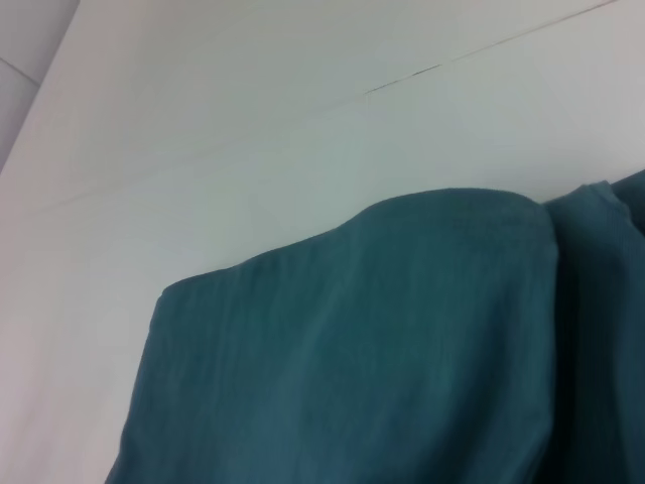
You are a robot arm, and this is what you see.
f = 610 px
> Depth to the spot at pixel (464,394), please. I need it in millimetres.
189 mm
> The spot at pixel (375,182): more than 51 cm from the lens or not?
no
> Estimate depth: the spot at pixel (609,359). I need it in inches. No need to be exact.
8 in
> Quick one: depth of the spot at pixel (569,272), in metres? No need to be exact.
0.21 m
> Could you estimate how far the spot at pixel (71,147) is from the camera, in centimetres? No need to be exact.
63 cm
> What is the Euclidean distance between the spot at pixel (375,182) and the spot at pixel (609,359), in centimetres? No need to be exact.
16 cm
